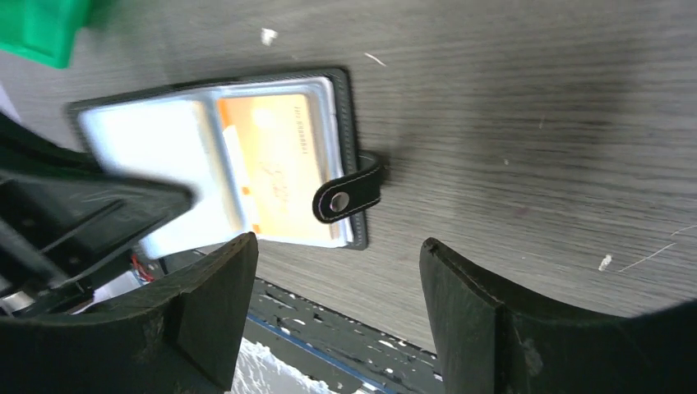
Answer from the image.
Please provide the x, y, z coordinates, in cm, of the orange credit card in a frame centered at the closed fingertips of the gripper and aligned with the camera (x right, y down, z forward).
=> [-3.7, -6.1, 4.2]
